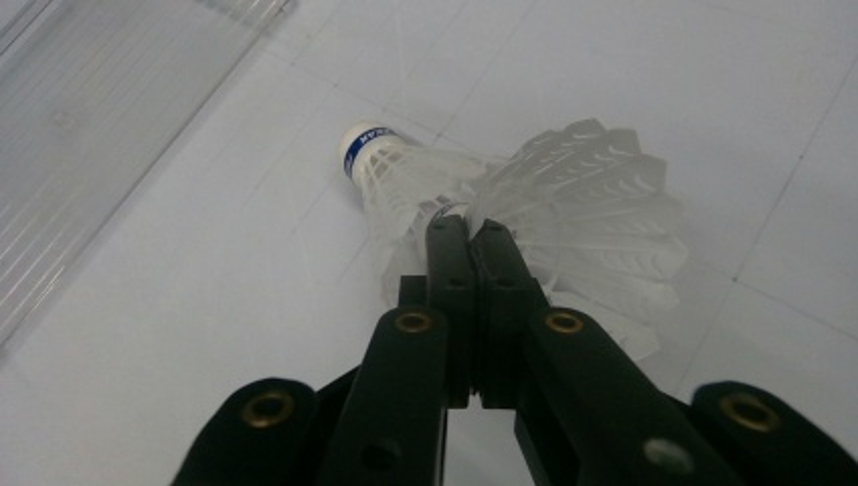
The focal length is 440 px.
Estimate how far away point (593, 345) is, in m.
0.068
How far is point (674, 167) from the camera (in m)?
0.162
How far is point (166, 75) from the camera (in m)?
0.233
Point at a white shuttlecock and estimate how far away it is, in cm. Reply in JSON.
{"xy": [581, 205], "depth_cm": 13.0}
